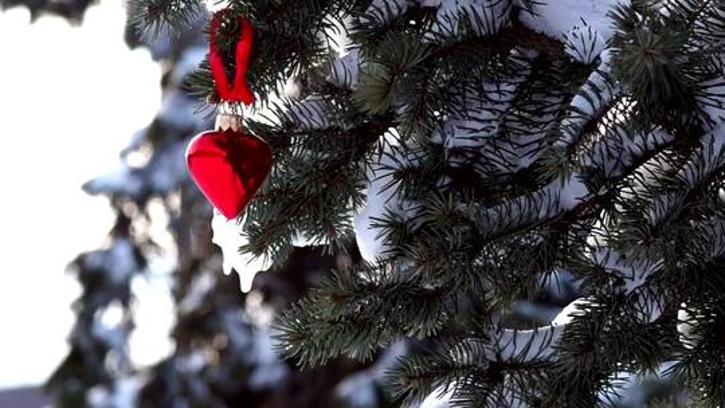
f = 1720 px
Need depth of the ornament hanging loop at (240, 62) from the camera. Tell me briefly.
In camera coordinates, the ornament hanging loop at (240, 62) has a depth of 1.176 meters.
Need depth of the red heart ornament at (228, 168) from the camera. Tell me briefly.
In camera coordinates, the red heart ornament at (228, 168) has a depth of 1.216 meters.
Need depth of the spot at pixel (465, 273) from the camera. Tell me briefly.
In camera coordinates, the spot at pixel (465, 273) has a depth of 1.147 meters.
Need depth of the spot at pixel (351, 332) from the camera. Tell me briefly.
In camera coordinates, the spot at pixel (351, 332) has a depth of 1.179 meters.
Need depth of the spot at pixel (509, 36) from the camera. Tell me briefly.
In camera coordinates, the spot at pixel (509, 36) has a depth of 1.183 meters.
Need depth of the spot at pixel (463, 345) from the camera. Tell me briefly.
In camera coordinates, the spot at pixel (463, 345) has a depth of 1.203 meters.
